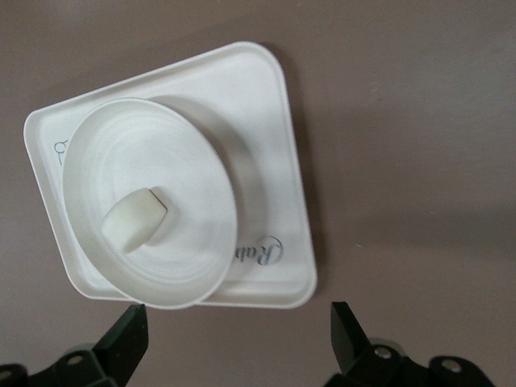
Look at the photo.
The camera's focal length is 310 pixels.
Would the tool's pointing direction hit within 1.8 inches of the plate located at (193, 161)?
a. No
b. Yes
a
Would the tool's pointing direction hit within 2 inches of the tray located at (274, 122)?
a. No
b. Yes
a
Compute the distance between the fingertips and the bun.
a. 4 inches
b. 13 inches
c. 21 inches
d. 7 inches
d
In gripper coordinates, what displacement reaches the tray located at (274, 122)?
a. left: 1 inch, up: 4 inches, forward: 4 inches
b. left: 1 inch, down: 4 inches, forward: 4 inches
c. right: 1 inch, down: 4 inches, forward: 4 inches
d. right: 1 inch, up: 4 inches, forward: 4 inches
d
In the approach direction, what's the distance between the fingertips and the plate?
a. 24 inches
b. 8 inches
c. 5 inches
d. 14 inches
c
